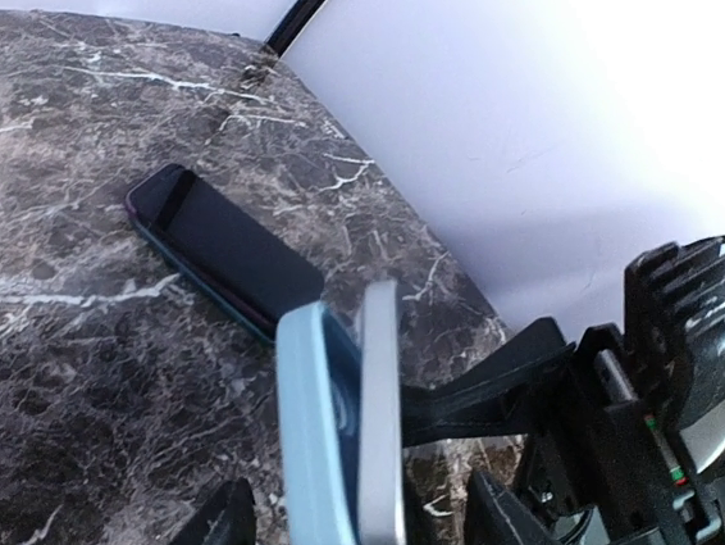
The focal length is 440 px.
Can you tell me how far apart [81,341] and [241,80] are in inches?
16.98

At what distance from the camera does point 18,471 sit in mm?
150

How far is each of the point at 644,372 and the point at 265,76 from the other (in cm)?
60.3

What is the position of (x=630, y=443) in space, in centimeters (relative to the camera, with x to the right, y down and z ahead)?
(9.5, 6.0, 12.7)

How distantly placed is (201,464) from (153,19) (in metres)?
0.577

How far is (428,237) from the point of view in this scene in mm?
609

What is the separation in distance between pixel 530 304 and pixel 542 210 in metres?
0.149

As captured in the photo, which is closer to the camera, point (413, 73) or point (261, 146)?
point (261, 146)

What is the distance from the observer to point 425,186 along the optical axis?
2.282 feet

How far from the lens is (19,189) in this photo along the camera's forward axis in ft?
0.757

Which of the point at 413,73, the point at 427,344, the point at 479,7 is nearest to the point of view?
the point at 427,344

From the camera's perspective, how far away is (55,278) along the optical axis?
221 millimetres

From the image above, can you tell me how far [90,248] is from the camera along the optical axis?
0.250 m

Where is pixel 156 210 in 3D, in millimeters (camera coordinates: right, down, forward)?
(-140, -42, 276)

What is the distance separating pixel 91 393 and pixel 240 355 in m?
0.108

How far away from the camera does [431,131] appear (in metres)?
0.669

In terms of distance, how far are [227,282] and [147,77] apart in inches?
10.89

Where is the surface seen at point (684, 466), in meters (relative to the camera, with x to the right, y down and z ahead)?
(0.113, 0.068, 0.115)

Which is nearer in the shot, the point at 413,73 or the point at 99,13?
the point at 99,13

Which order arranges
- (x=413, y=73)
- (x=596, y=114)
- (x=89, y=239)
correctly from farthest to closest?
(x=413, y=73)
(x=596, y=114)
(x=89, y=239)

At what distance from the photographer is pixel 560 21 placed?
20.75 inches

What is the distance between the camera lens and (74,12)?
1.281 ft

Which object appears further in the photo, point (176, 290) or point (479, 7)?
point (479, 7)
